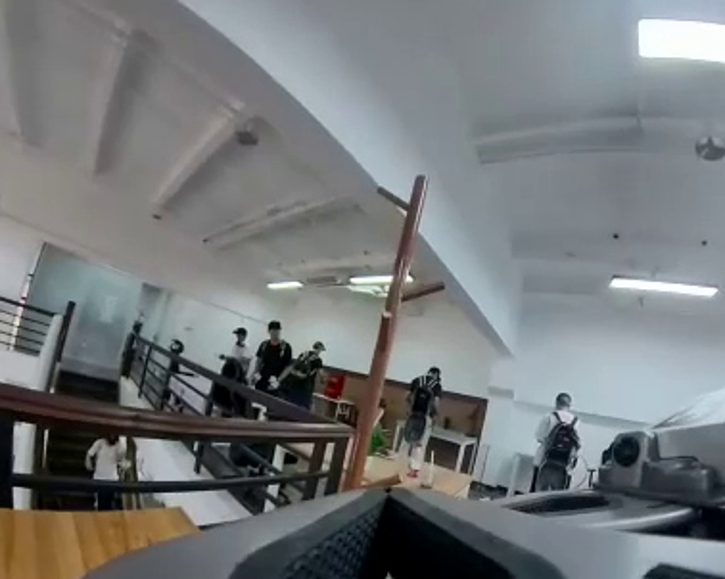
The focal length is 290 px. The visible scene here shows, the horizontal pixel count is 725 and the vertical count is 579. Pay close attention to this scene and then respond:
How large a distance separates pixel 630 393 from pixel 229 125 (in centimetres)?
605.0

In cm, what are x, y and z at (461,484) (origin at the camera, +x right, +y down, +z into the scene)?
(59.0, 116.0, 142.1)

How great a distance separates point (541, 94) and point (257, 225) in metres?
4.060

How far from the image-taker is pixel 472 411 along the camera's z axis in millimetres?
4130

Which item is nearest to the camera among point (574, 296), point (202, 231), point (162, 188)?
point (574, 296)

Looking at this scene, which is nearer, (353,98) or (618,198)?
(353,98)

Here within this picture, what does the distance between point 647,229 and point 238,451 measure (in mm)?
4571

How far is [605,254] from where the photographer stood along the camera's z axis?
2.998 meters

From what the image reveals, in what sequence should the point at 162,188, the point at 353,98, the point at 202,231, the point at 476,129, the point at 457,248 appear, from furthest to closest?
the point at 202,231 > the point at 162,188 > the point at 476,129 > the point at 457,248 > the point at 353,98

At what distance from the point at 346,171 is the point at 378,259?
3301 mm

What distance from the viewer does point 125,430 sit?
23.55 inches

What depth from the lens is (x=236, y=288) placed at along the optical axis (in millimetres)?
6275

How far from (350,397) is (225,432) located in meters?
4.672

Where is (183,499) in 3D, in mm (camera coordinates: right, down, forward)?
(-1433, 1532, 1679)

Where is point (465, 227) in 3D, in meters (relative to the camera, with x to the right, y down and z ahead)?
(0.811, -0.519, 2.261)

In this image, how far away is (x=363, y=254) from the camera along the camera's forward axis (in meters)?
4.713

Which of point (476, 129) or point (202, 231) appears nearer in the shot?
point (476, 129)

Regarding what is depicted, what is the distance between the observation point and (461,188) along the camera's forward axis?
2216 millimetres

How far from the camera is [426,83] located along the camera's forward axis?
182.4 centimetres

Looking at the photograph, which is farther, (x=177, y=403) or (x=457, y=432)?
(x=457, y=432)

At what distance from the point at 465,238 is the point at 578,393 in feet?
10.181

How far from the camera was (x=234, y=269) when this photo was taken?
6311mm

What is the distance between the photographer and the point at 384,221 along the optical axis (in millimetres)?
1628
